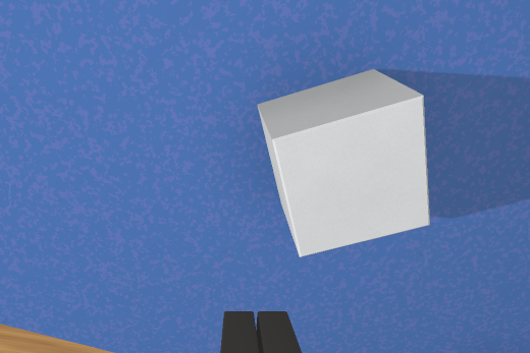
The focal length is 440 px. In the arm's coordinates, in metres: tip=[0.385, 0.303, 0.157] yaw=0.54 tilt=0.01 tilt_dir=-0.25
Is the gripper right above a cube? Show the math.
Cube: at (349, 160)
Going straight down, the gripper lands at: (229, 163)
Error right in the picture: about 0.038 m
Error up in the picture: about 0.020 m
Picture right, in the arm's axes = (cos(yaw), sin(yaw)) = (cos(0.54), sin(0.54)) = (0.858, 0.514)
Picture up, in the arm's axes = (-sin(yaw), cos(yaw)) = (-0.514, 0.858)
Move = error right * picture right + error up * picture up = 0.038 * (0.858, 0.514) + 0.020 * (-0.514, 0.858) = (0.022, 0.037) m
Goal = tip + move = (0.385, 0.303) + (0.022, 0.037) = (0.407, 0.340) m
Length of the move = sqrt(0.022^2 + 0.037^2) = 0.043 m
Lined up (within 0.02 m)? 0.043 >= 0.02, so no
